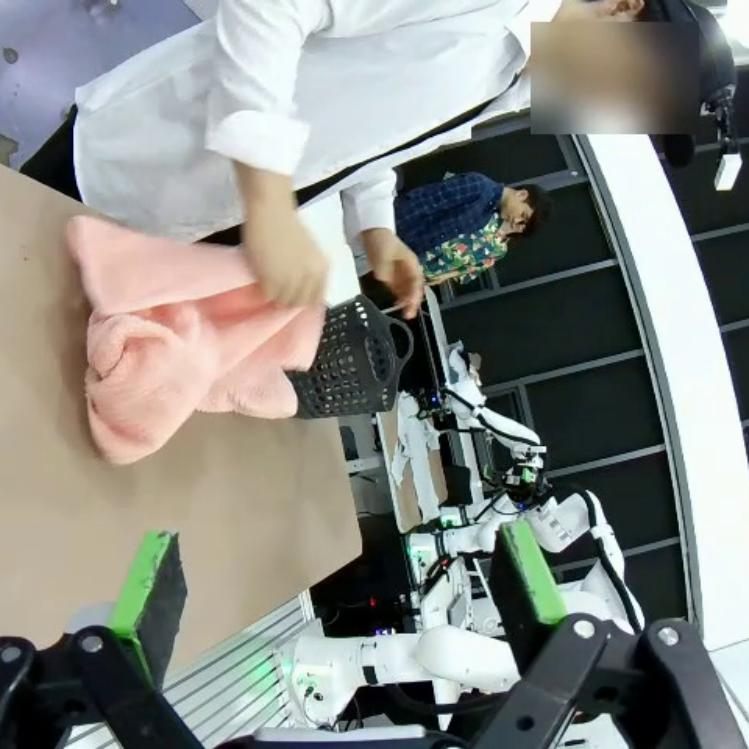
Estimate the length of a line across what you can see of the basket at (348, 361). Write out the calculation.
Actual span ≈ 21.3 cm
Edge pixels: (340, 305), (349, 415)
Apparent span = √((349 − 340)² + (415 − 305)²) = 110 px
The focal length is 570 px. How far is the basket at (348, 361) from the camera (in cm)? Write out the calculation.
Distance from the camera = focal length × actual span / apparent span = 570 × 21.3 / 110 = 110.4 cm
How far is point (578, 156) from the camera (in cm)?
349.3
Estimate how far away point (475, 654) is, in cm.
99.3
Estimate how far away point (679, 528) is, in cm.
322.8
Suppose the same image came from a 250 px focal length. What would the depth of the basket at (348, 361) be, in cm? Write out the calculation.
Distance from the camera = focal length × actual span / apparent span = 250 × 21.3 / 110 = 48.4 cm
